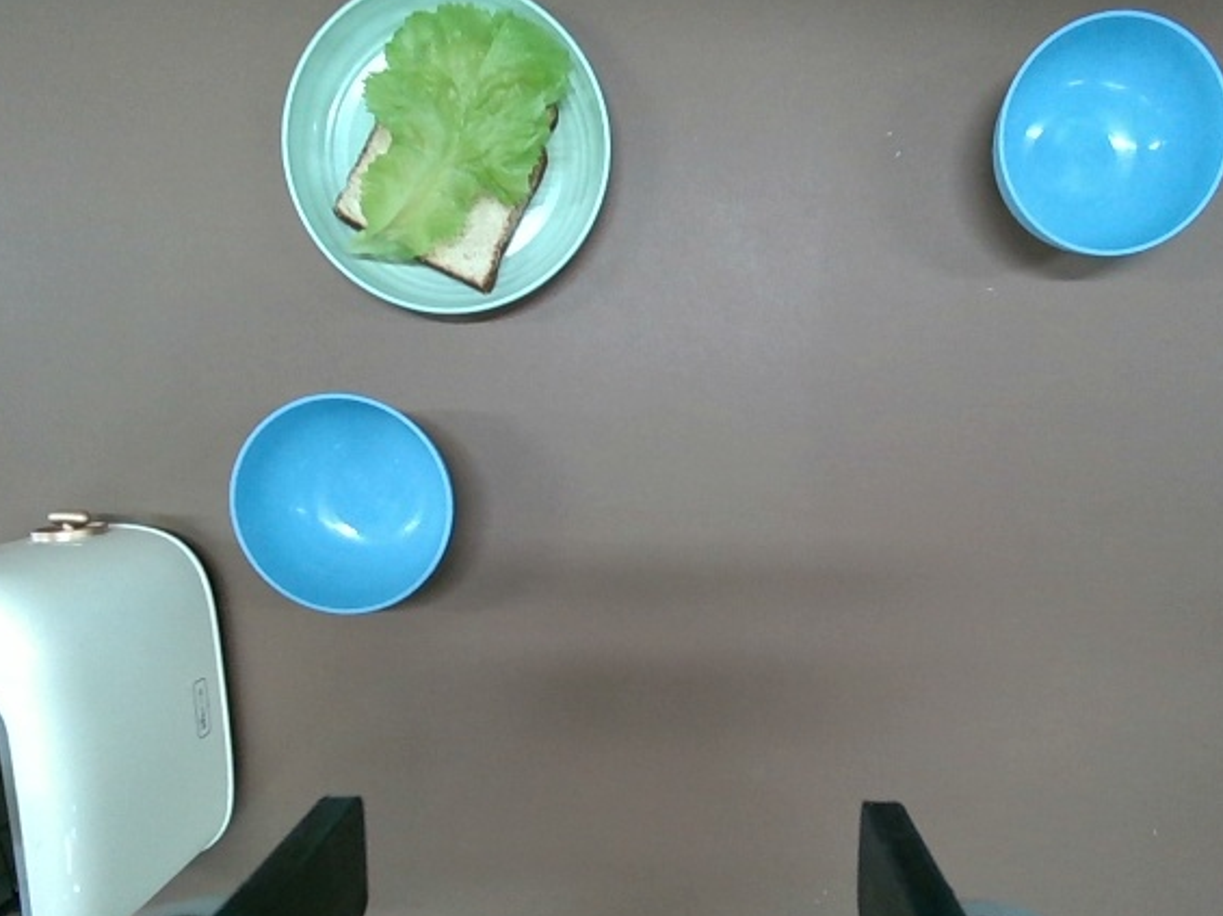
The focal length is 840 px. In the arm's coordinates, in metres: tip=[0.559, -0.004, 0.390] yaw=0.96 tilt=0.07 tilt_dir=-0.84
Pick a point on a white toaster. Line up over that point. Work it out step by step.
White toaster: at (102, 759)
Going straight down, the gripper lands at: (663, 504)
Offset right in the picture ≈ -0.299 m
Offset up in the picture ≈ -0.110 m
Picture right, in the arm's axes = (cos(yaw), sin(yaw)) = (cos(0.96), sin(0.96)) = (0.574, 0.819)
Picture up, in the arm's axes = (-sin(yaw), cos(yaw)) = (-0.819, 0.574)
Move = offset right × picture right + offset up × picture up = -0.299 × (0.574, 0.819) + (-0.110) × (-0.819, 0.574) = (-0.082, -0.308) m
Target = tip + move = (0.559, -0.004) + (-0.082, -0.308) = (0.477, -0.312) m
Distance to move = √((-0.082)² + (-0.308)²) = 0.319 m
Lined up before moving (within 0.02 m)? 0.319 ≥ 0.02, so no
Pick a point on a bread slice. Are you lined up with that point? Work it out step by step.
Bread slice: at (472, 256)
Going straight down, the gripper lands at: (663, 504)
Offset right in the picture ≈ -0.113 m
Offset up in the picture ≈ 0.160 m
Picture right, in the arm's axes = (cos(yaw), sin(yaw)) = (cos(0.96), sin(0.96)) = (0.574, 0.819)
Picture up, in the arm's axes = (-sin(yaw), cos(yaw)) = (-0.819, 0.574)
Move = offset right × picture right + offset up × picture up = -0.113 × (0.574, 0.819) + 0.160 × (-0.819, 0.574) = (-0.196, -0.001) m
Target = tip + move = (0.559, -0.004) + (-0.196, -0.001) = (0.363, -0.005) m
Distance to move = √((-0.196)² + (-0.001)²) = 0.196 m
Lined up (within 0.02 m)? 0.196 ≥ 0.02, so no
